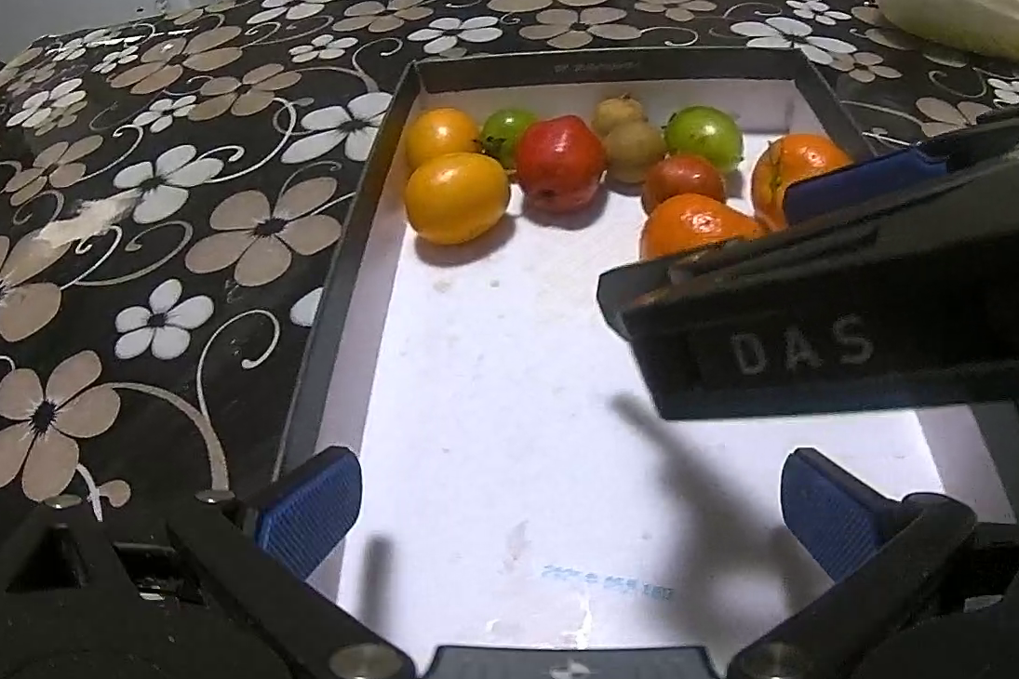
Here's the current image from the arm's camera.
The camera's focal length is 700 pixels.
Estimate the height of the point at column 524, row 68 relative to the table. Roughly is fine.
37 millimetres

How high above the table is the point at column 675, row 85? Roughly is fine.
27 millimetres

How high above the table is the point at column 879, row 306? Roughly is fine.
114 millimetres

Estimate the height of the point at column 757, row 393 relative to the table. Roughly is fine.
93 millimetres

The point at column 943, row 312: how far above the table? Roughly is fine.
118 millimetres

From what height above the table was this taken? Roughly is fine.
171 millimetres

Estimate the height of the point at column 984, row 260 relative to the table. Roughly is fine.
125 millimetres

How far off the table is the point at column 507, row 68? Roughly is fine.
38 millimetres

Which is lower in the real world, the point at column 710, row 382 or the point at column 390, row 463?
the point at column 390, row 463

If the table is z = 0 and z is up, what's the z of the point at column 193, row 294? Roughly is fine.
0 millimetres

